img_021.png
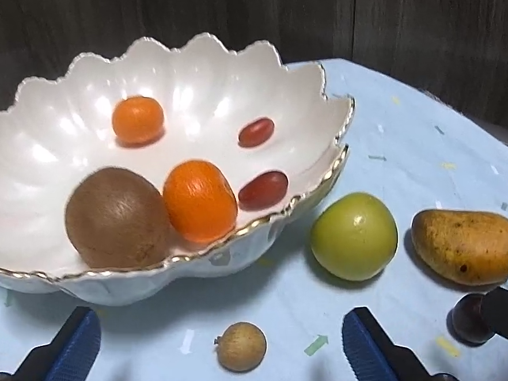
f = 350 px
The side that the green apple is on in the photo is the right.
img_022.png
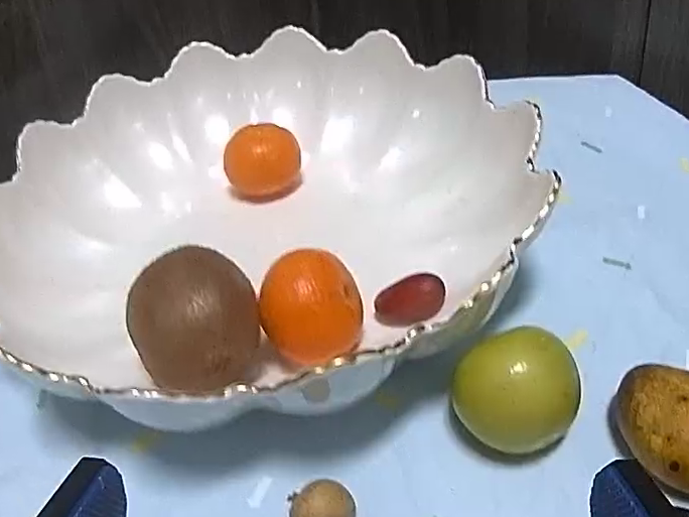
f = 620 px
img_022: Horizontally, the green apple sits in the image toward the right.
